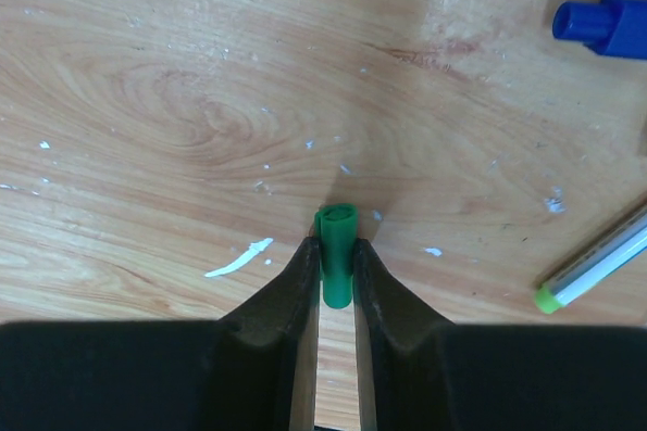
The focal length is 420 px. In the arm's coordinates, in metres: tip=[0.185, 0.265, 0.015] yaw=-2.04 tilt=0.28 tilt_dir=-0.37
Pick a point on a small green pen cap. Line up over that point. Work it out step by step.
Small green pen cap: at (339, 223)
Spot straight below the gripper: (323, 242)
Error right in the picture ≈ 0.007 m
Error up in the picture ≈ 0.016 m
Picture right, in the arm's axes = (cos(yaw), sin(yaw)) = (cos(-2.04), sin(-2.04)) = (-0.452, -0.892)
Picture up, in the arm's axes = (-sin(yaw), cos(yaw)) = (0.892, -0.452)
Move = error right · picture right + error up · picture up = 0.007 · (-0.452, -0.892) + 0.016 · (0.892, -0.452) = (0.011, -0.013) m
Goal = tip + move = (0.185, 0.265) + (0.011, -0.013) = (0.196, 0.252) m
Distance to move = √(0.011² + (-0.013)²) = 0.017 m
Lined up already (within 0.02 m)? 0.017 < 0.02, so yes
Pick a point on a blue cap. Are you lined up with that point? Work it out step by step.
Blue cap: at (627, 25)
Spot straight below the gripper: (323, 242)
Error right in the picture ≈ 0.072 m
Error up in the picture ≈ 0.078 m
Picture right, in the arm's axes = (cos(yaw), sin(yaw)) = (cos(-2.04), sin(-2.04)) = (-0.452, -0.892)
Picture up, in the arm's axes = (-sin(yaw), cos(yaw)) = (0.892, -0.452)
Move = error right · picture right + error up · picture up = 0.072 · (-0.452, -0.892) + 0.078 · (0.892, -0.452) = (0.037, -0.099) m
Goal = tip + move = (0.185, 0.265) + (0.037, -0.099) = (0.222, 0.166) m
Distance to move = √(0.037² + (-0.099)²) = 0.106 m
Lined up (within 0.02 m)? 0.106 ≥ 0.02, so no
